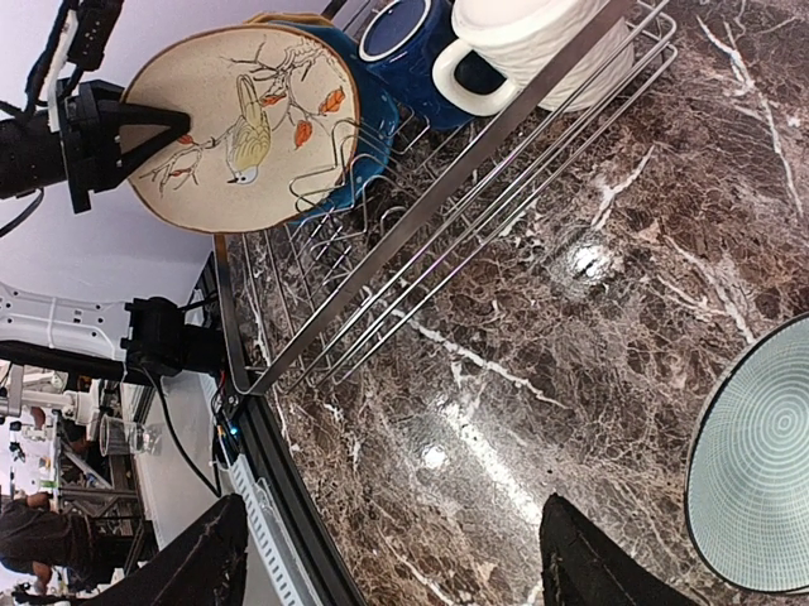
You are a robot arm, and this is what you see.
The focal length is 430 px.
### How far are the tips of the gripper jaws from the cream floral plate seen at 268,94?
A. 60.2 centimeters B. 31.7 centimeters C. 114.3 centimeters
B

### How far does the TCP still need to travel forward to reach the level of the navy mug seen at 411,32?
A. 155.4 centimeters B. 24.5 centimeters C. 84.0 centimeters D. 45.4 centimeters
B

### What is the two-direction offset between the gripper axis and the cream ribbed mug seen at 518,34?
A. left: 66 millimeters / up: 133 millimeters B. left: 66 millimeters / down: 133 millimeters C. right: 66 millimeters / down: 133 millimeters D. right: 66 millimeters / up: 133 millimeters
D

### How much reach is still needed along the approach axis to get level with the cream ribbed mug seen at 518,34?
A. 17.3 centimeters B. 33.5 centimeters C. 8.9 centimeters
A

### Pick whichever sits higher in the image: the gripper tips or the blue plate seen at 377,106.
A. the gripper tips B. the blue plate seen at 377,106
B

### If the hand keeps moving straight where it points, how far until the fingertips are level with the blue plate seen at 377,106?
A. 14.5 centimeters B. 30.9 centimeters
B

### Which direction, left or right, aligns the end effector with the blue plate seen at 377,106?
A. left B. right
A

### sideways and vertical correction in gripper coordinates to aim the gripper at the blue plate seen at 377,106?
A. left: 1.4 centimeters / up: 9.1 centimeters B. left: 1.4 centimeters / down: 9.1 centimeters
A

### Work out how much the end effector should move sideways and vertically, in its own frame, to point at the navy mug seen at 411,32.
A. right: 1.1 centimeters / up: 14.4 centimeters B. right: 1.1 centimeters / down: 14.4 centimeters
A

